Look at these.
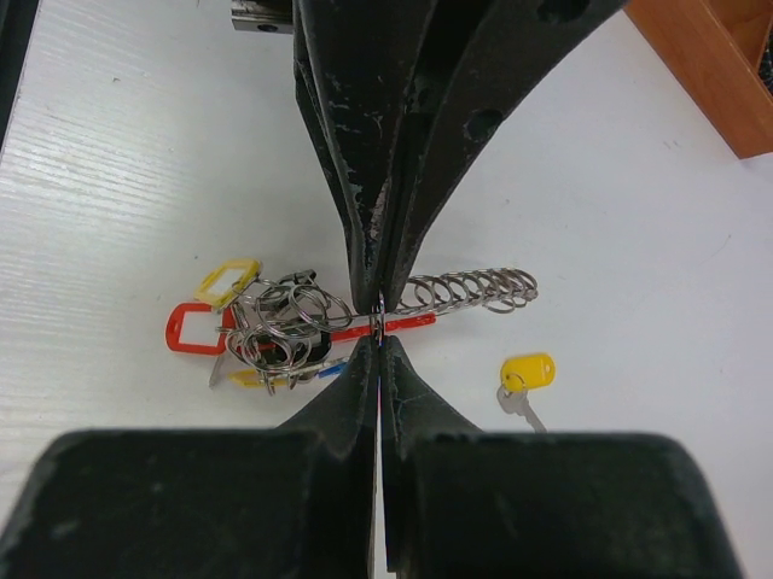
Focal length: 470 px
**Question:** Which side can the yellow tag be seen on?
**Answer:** Right

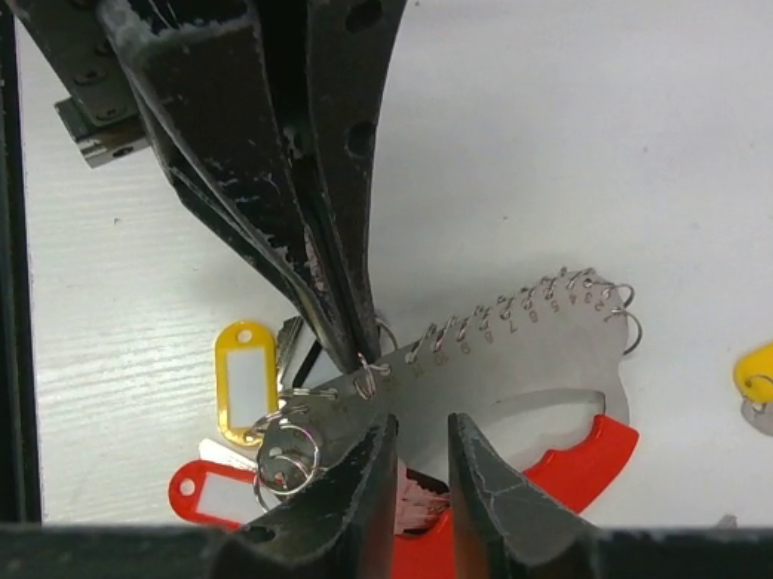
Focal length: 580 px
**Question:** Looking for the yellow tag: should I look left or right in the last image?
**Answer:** Left

